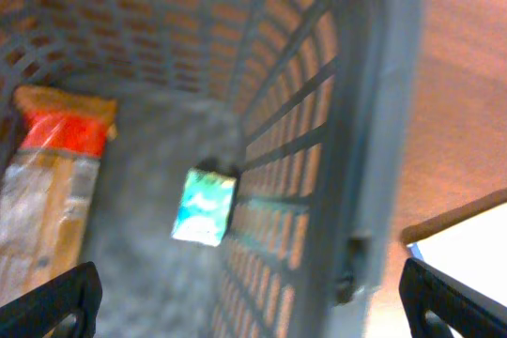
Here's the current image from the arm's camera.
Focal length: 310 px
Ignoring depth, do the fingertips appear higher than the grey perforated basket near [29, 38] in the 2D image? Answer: no
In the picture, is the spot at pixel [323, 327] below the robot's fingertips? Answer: yes
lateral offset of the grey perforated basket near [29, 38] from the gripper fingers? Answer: left: 199 millimeters
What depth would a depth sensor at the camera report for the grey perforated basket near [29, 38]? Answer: 268 millimeters
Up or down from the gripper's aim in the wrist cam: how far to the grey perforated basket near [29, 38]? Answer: up: 59 millimeters
